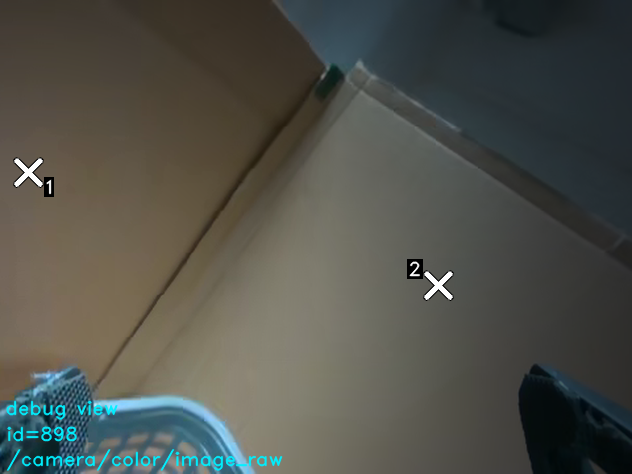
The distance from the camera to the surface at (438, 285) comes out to 26.5in.
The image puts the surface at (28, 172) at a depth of 20.1in.
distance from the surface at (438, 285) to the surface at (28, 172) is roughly 23.0in
